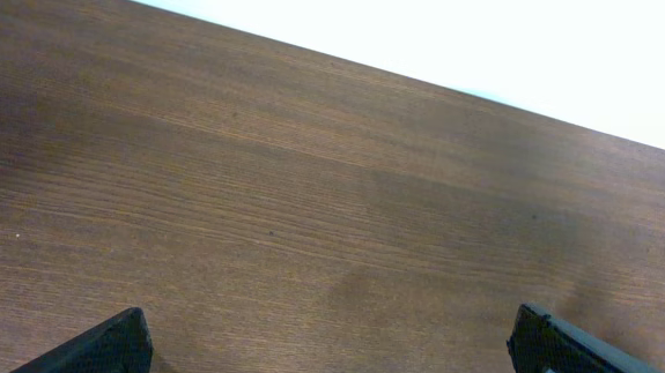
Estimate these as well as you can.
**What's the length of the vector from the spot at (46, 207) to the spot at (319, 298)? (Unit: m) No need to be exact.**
0.23 m

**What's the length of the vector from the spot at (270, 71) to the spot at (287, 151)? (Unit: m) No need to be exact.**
0.11 m

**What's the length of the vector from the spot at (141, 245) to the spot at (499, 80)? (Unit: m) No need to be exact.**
0.44 m

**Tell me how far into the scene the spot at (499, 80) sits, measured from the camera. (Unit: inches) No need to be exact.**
19 in

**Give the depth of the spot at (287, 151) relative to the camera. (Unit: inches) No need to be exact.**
15 in

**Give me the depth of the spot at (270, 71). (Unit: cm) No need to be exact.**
42 cm

